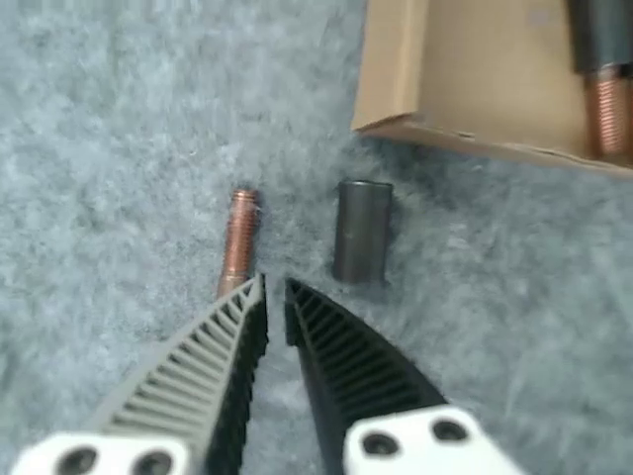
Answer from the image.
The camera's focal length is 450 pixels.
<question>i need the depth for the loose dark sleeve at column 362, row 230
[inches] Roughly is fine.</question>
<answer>I'd estimate 6 in.</answer>
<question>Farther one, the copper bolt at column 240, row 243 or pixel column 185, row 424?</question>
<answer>That would be the copper bolt at column 240, row 243.</answer>
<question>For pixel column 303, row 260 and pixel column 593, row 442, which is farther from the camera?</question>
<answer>Pixel column 593, row 442, I'd say.</answer>
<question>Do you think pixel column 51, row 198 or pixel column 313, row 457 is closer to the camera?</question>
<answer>Going with pixel column 51, row 198.</answer>
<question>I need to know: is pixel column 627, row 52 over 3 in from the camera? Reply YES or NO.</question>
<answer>YES</answer>
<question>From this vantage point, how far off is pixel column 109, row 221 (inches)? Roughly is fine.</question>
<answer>The depth is 6 in.</answer>
